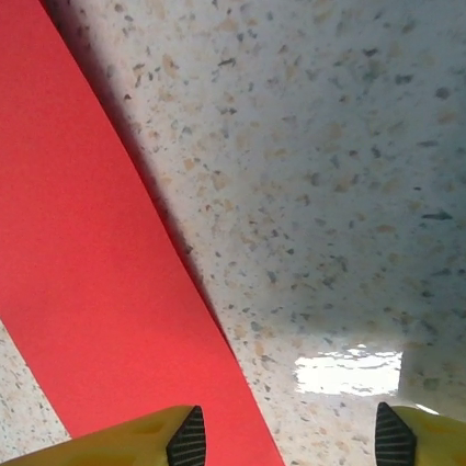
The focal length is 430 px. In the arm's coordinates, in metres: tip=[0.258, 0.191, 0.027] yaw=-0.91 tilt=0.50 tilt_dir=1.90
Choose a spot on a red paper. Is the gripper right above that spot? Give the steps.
Red paper: pixel (43, 207)
Where the gripper would land: (326, 382)
Error right in the picture ~ -0.100 m
Error up in the picture ~ 0.040 m
Picture right, in the arm's axes = (cos(yaw), sin(yaw)) = (cos(-0.91), sin(-0.91)) = (0.614, -0.790)
Picture up, in the arm's axes = (-sin(yaw), cos(yaw)) = (0.790, 0.614)
Move = error right * picture right + error up * picture up = -0.100 * (0.614, -0.790) + 0.040 * (0.790, 0.614) = (-0.030, 0.104) m
Target = tip + move = (0.258, 0.191) + (-0.030, 0.104) = (0.228, 0.295) m
Length of the move = sqrt((-0.030)**2 + 0.104**2) = 0.108 m
Lined up (within 0.02 m)? 0.108 >= 0.02, so no
